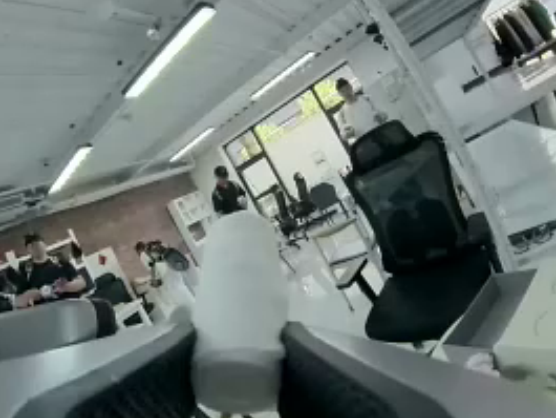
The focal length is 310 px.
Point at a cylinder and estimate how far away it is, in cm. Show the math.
Pixel: (236, 301)
Opposite edges: (191, 314), (288, 314)
Size in the image = 288 - 191 = 97 px
Actual size: about 3.3 cm
Distance from the camera = focal length * actual size / size in the image = 310 * 3.3 / 97 = 10.5 cm
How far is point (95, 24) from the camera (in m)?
2.426
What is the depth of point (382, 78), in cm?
517.5
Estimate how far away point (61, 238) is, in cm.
475.6
